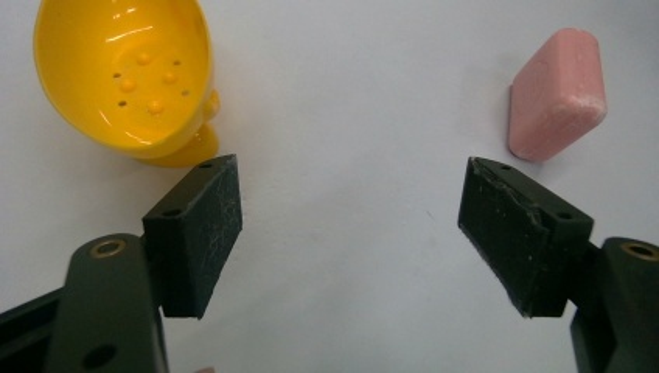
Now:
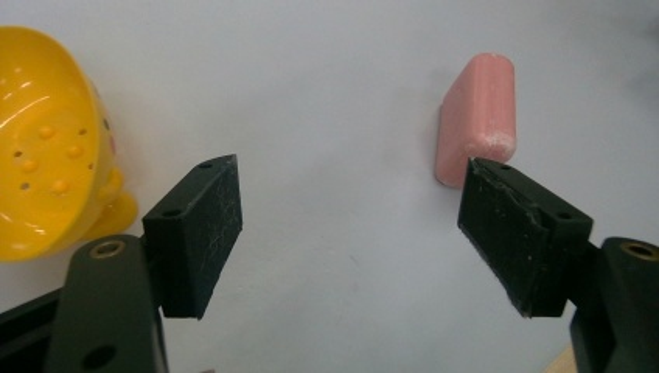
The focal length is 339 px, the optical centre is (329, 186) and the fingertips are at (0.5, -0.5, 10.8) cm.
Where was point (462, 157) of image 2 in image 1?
[548, 120]
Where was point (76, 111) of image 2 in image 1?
[174, 44]
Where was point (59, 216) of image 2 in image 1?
[154, 132]
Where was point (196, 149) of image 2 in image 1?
[275, 99]
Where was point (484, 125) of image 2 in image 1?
[574, 88]
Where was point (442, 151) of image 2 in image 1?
[516, 123]
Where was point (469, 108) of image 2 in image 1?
[555, 74]
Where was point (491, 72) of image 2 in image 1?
[577, 44]
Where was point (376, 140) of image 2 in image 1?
[448, 110]
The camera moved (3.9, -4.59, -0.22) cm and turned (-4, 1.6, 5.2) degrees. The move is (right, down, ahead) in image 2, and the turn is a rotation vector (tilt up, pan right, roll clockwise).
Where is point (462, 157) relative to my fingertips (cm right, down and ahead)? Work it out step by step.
In image 1: (548, 120)
Lens distortion: small
Without the rotation = (548, 120) rotated by (4, -1.6, -5.2) degrees = (531, 77)
Parallax in y = 77 − 157 = -80 px
Pixels from centre = 77 − 186 = -109 px
Depth = (focal length × move down − pixels from centre × move ahead) / parallax = (339 × (-4.59) − (-109) × (-0.22)) / (-80) = (-1556.01 − 23.98) / (-80) = -1579.99 / (-80) = 19.7 cm
Right of the camera = (x − centre x) × depth / focal length = (462 − 329) × 19.7 / 339 = 7.7 cm
Down from the camera = (y − centre y) × depth / focal length = (157 − 186) × 19.7 / 339 = -1.7 cm
From the fingertips = (right, down, depth) − fingertips = (7.7, -1.7, 19.7) − (0.5, -0.5, 10.8) = (7.2, -1.2, 8.9) cm
If I closed now, would that point be between the fingertips? no
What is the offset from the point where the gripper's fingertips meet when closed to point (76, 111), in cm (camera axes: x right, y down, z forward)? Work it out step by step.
In image 1: (174, 44)
Lens distortion: small
Without the rotation = (174, 44) rotated by (4, -1.6, -5.2) degrees = (143, 29)
Parallax in y = 29 − 111 = -82 px
Pixels from centre = 29 − 186 = -157 px
Depth = (focal length × move down − pixels from centre × move ahead) / parallax = (339 × (-4.59) − (-157) × (-0.22)) / (-82) = (-1556.01 − 34.54) / (-82) = -1590.55 / (-82) = 19.4 cm
Right of the camera ≈ -14.7 cm
Down from the camera ≈ -4.4 cm
From the fingertips = (right, down, depth) − fingertips = (-14.7, -4.4, 19.4) − (0.5, -0.5, 10.8) = (-15.2, -3.9, 8.6) cm
If I closed now, would that point be between the fingertips? no
